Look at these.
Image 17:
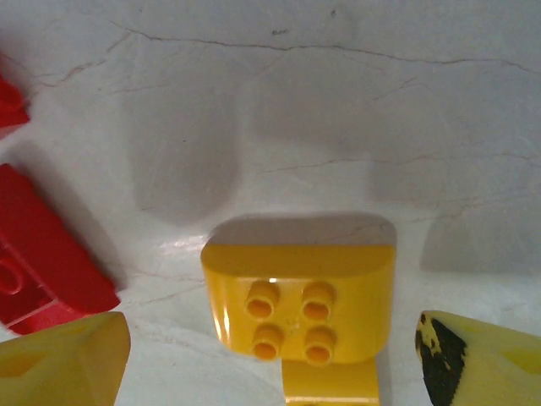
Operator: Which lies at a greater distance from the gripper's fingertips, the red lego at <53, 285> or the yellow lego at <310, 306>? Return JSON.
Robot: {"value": "red lego"}
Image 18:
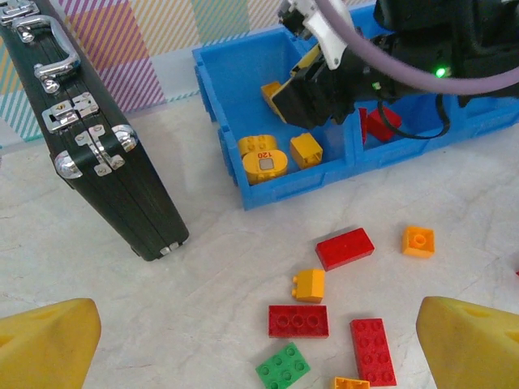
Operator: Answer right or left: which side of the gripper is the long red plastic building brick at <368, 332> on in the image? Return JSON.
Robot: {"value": "right"}
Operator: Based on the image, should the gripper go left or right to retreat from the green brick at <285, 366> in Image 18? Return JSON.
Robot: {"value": "left"}
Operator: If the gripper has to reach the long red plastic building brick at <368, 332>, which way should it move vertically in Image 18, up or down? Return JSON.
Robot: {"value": "down"}
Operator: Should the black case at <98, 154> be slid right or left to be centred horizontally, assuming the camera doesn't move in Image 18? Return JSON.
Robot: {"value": "right"}
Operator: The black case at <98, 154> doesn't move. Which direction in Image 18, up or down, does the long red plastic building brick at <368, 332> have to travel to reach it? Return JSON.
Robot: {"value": "up"}
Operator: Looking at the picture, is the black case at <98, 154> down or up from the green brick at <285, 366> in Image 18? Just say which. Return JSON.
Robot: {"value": "up"}
